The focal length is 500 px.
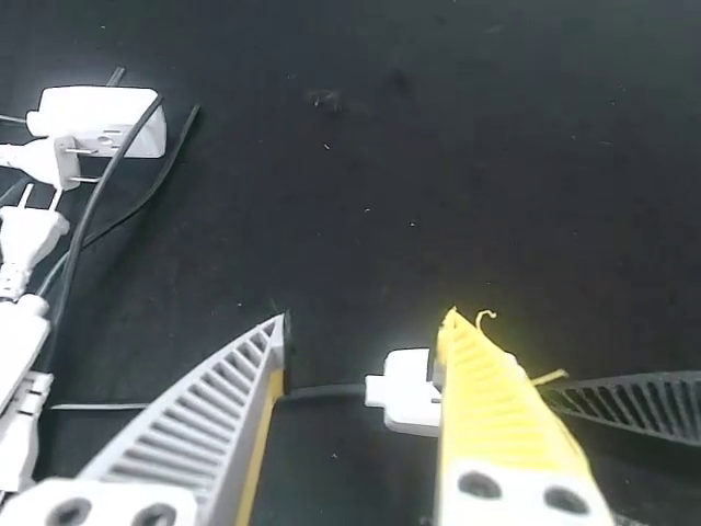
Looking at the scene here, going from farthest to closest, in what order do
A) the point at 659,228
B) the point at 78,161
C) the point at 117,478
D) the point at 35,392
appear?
the point at 659,228, the point at 78,161, the point at 35,392, the point at 117,478

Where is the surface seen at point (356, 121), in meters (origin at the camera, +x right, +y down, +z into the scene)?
(0.011, -0.077, 0.284)

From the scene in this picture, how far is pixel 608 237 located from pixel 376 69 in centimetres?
16.6

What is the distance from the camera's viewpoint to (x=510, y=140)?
29.1 cm

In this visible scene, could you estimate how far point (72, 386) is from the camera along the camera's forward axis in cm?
18.8

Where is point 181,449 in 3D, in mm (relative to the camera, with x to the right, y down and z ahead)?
(-26, 32, 83)

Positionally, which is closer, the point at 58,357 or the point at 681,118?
the point at 58,357

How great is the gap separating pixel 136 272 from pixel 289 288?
0.217 ft

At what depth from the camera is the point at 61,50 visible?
283mm

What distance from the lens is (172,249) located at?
0.224m

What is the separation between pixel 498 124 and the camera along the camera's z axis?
0.298 meters

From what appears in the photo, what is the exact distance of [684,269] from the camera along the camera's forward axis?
252mm

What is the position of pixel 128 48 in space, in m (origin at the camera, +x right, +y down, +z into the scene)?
(-0.122, -0.120, 0.291)

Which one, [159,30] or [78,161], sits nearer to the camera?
[78,161]

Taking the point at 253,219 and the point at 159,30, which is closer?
the point at 253,219

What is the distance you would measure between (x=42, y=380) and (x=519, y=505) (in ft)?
0.551

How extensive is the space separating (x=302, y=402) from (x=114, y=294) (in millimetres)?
91

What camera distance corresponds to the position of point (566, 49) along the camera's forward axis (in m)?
0.346

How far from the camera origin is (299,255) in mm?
230

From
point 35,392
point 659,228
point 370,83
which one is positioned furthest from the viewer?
point 370,83

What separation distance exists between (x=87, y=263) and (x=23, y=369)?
0.057 m

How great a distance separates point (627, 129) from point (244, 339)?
29.4 cm

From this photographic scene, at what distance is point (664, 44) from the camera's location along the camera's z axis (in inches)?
14.32
